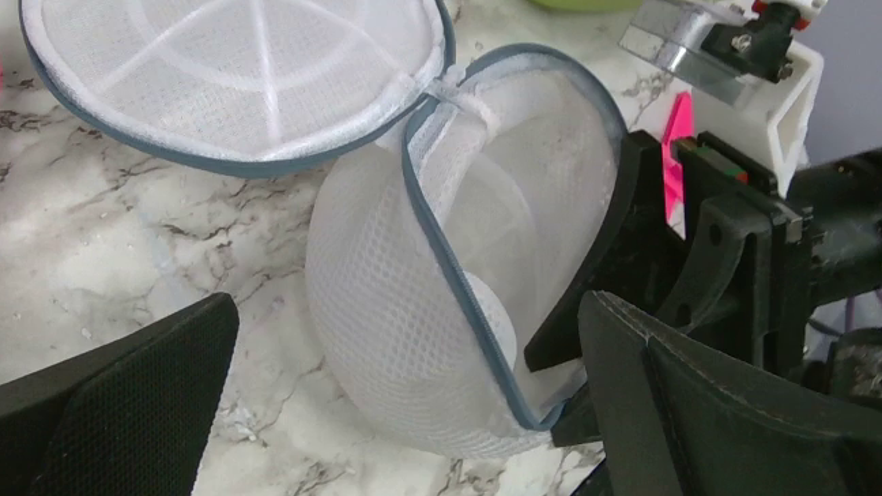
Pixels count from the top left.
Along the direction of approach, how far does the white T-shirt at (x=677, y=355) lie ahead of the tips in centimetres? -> I can't answer that: there isn't a white T-shirt in the photo.
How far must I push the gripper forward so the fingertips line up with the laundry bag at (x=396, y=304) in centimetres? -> About 3.4 centimetres.
